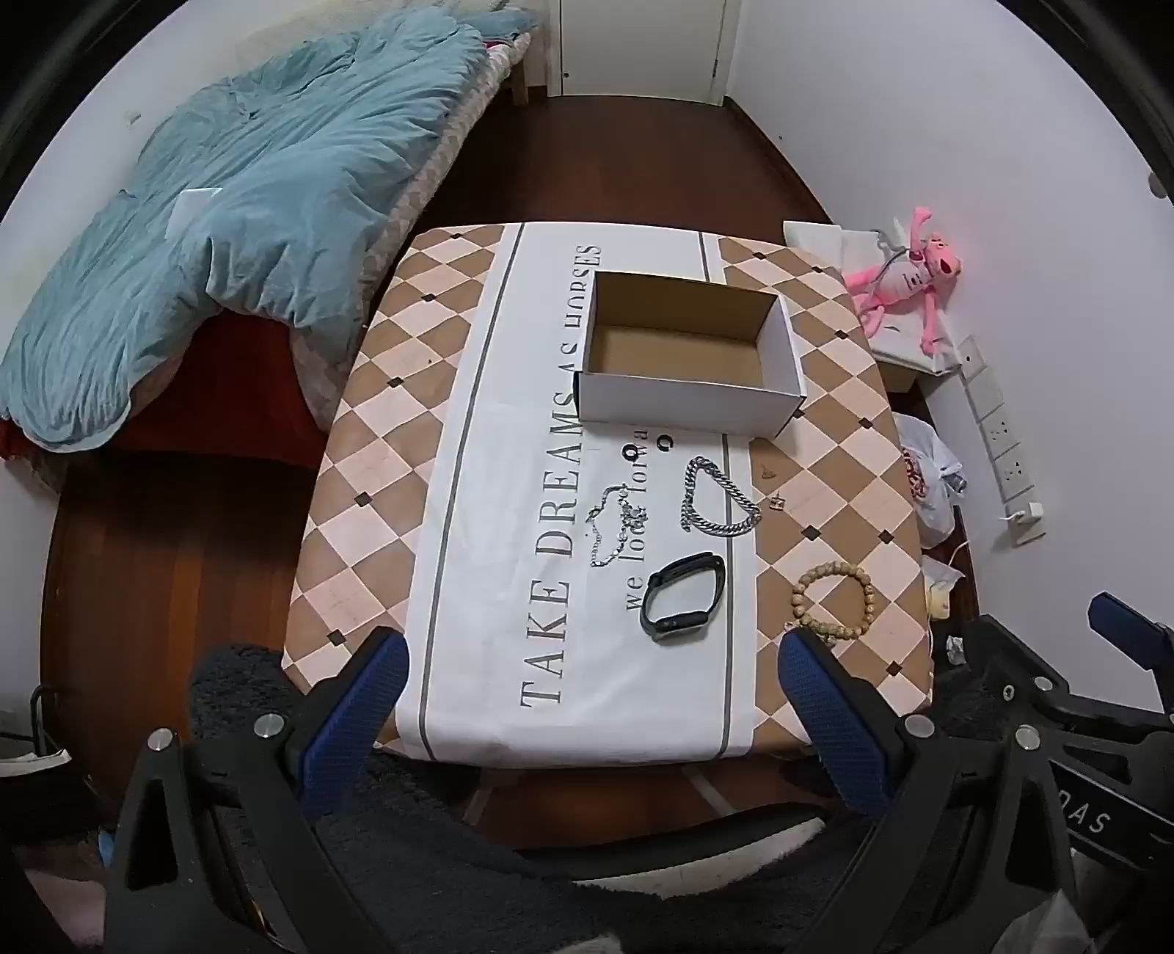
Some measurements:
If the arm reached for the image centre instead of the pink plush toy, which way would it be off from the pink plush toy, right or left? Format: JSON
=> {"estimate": "left"}
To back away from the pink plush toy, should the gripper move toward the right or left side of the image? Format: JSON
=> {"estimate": "left"}
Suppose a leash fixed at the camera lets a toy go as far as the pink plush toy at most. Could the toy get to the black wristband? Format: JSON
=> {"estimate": "yes"}
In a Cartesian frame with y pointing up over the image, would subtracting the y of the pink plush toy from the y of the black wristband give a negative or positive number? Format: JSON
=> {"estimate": "negative"}
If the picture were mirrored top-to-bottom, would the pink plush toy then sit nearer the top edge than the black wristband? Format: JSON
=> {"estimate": "no"}
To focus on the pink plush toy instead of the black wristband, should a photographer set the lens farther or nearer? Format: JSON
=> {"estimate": "farther"}
